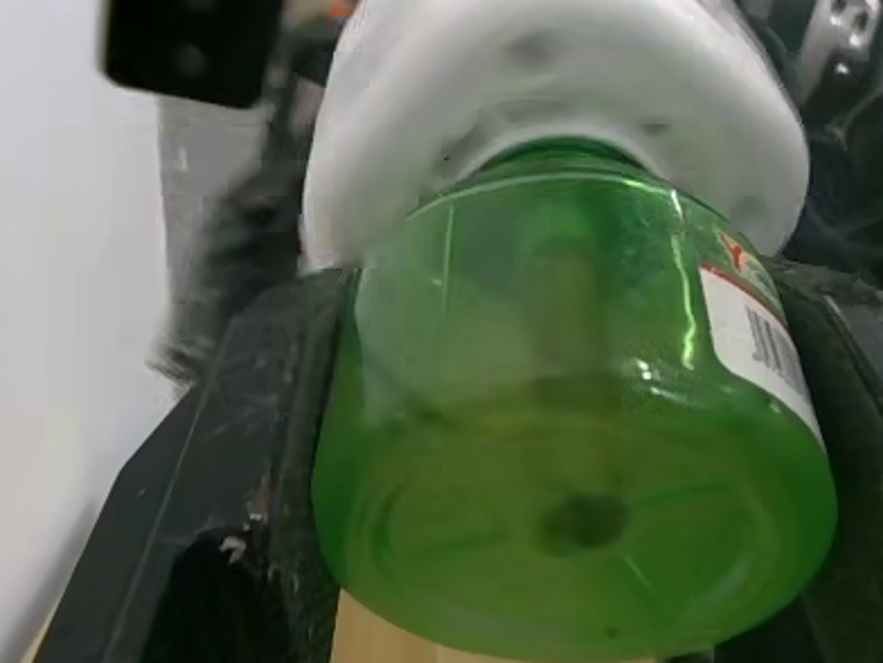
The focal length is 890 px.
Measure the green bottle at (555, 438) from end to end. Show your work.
Actual size ≈ 4.7 cm
Endpoints: (478, 175), (621, 660)
Size in pixels = √((621 − 478)² + (660 − 175)²) = 506 px
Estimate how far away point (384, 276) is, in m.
0.079
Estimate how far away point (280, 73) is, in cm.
21.2
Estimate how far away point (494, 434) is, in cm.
6.5
